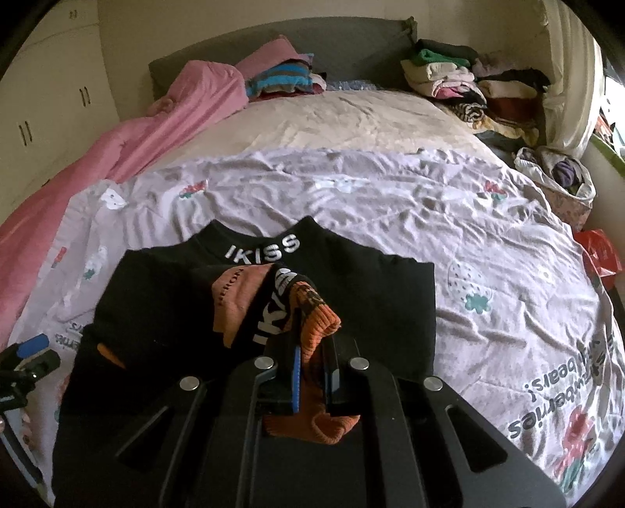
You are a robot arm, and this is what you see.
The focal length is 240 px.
[request] which is deeper the pink blanket at (129, 156) or the pale strawberry-print sheet at (391, 195)
Use a full sentence.
[reply] For the pink blanket at (129, 156) versus the pale strawberry-print sheet at (391, 195), the deeper object is the pink blanket.
[request] The spot at (468, 267) vs the spot at (302, 431): how much deeper into the scene is the first? Give it in centimetres. Use a full sentence.
[reply] Relative to the spot at (302, 431), the spot at (468, 267) is further back by 15.7 cm.
[request] Figure out whether the spot at (493, 246) or the spot at (477, 328) is nearer the camera. Use a full sentence.
[reply] The nearer to the camera, of the spot at (477, 328) and the spot at (493, 246), is the spot at (477, 328).
